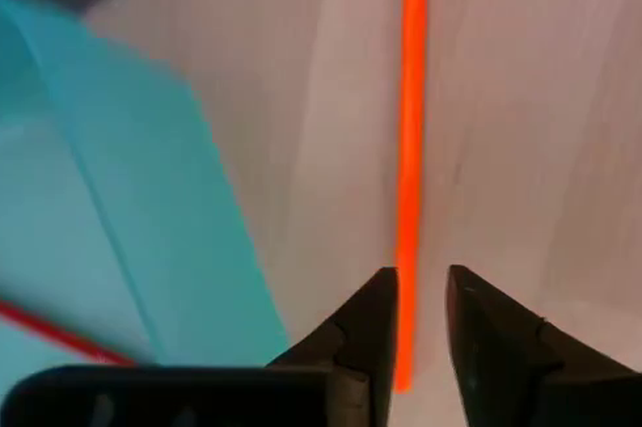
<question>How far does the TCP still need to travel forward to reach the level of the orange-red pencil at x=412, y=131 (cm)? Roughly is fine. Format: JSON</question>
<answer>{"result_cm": 5}</answer>
